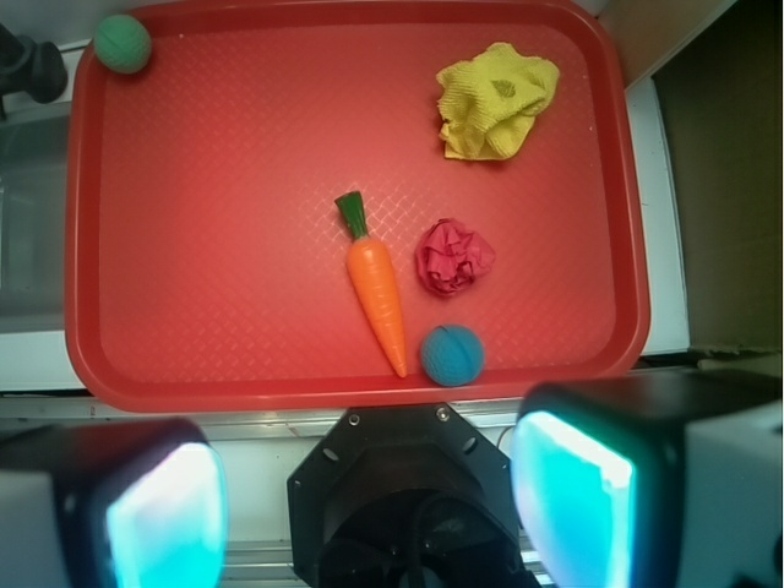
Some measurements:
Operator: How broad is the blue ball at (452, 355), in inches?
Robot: It measures about 1.6 inches.
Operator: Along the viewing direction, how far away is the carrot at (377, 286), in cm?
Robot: Looks like 26.3 centimeters.
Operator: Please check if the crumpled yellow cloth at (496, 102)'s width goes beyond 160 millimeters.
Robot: No
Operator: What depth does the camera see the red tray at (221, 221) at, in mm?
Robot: The depth is 283 millimeters.
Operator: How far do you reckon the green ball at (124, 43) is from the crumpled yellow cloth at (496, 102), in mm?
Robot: Roughly 259 millimeters.
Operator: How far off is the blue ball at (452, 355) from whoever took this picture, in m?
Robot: That's 0.253 meters.
